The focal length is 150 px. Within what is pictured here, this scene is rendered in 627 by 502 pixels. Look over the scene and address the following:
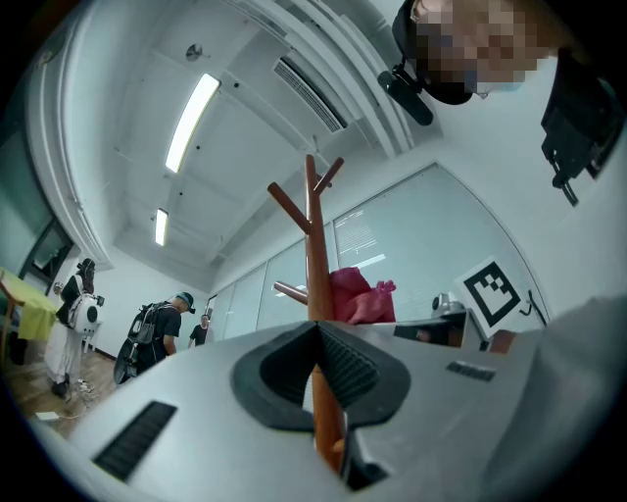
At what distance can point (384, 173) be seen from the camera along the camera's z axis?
112.8cm

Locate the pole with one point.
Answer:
(315, 266)

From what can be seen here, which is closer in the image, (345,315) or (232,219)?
(345,315)

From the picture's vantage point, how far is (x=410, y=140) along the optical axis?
3.120 ft

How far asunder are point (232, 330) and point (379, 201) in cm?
223.2

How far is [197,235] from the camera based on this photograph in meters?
2.68

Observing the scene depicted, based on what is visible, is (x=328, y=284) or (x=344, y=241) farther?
(x=344, y=241)

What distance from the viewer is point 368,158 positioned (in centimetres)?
136.8

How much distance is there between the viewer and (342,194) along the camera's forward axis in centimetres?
139.4

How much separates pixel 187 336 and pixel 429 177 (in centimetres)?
465.3

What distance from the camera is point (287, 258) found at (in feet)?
5.20

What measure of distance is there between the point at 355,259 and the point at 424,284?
469 mm

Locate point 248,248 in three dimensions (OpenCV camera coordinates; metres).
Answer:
(-1.191, -0.084, 2.547)

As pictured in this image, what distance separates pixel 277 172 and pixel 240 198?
79.3 cm

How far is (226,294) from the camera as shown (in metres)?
2.40

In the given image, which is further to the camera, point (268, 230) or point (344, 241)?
point (268, 230)

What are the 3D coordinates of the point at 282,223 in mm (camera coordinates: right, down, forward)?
(-442, -428, 2037)

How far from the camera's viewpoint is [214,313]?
2.48 metres
